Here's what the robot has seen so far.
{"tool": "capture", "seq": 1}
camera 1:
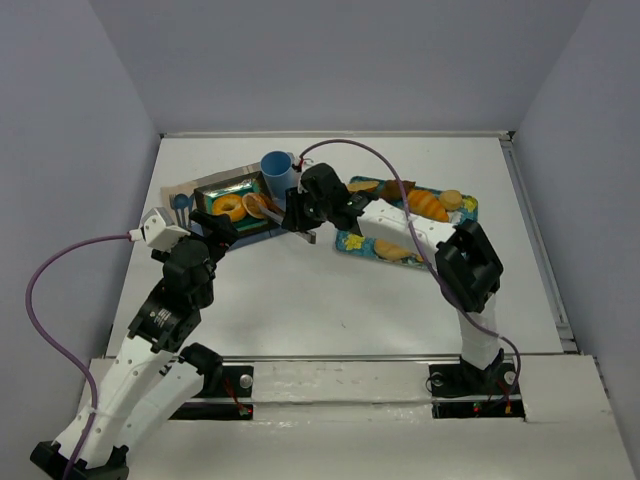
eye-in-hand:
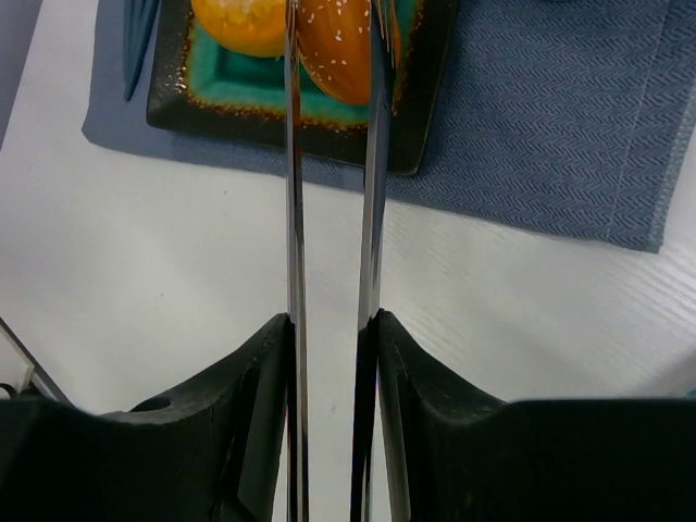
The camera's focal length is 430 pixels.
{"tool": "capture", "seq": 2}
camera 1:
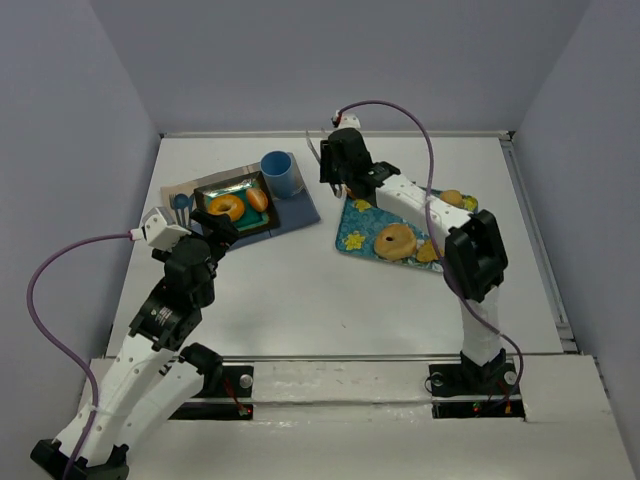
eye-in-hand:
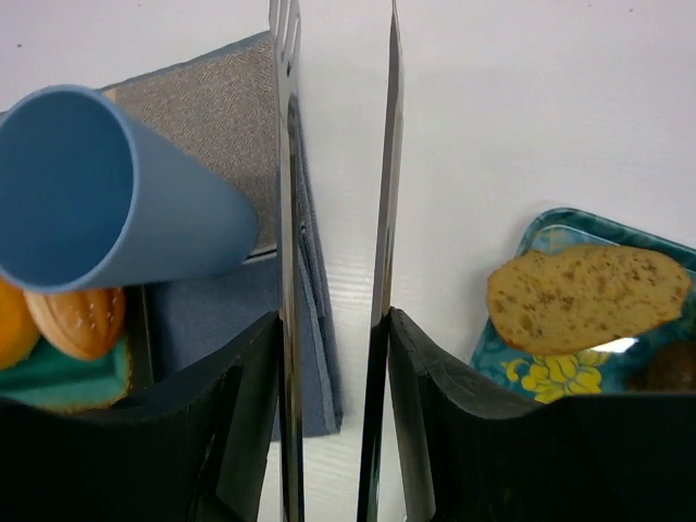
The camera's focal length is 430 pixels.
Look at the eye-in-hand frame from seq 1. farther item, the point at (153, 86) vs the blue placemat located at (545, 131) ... The point at (153, 86)
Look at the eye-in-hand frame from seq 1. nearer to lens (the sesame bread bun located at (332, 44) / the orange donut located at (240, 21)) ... The sesame bread bun
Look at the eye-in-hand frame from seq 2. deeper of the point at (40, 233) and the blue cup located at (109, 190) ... The blue cup located at (109, 190)
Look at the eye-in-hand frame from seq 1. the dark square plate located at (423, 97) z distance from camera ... 0.22 m
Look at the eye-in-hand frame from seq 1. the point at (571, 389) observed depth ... 0.22 m
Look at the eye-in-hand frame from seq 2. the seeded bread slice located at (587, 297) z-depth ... 0.22 m
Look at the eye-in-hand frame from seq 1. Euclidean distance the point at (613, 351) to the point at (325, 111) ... 0.20 m
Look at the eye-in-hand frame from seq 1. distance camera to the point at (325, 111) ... 0.25 m
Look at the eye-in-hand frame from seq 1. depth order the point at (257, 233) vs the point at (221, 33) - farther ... The point at (257, 233)
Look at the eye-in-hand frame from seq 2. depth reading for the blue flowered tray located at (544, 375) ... 0.25 m
